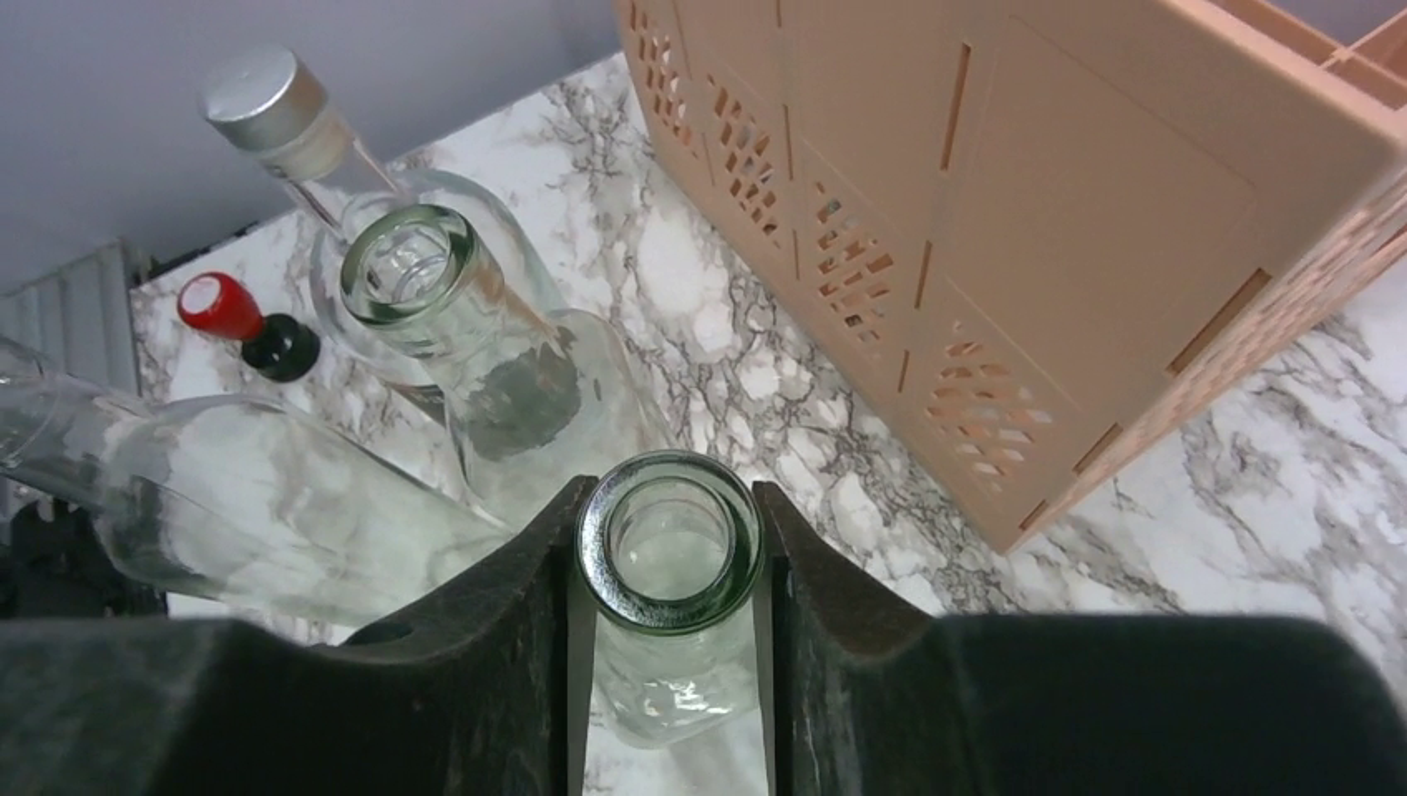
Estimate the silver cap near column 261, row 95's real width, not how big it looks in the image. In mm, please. 31 millimeters
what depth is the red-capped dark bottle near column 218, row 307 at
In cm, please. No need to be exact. 40 centimeters
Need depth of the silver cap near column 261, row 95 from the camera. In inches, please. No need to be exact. 8 inches
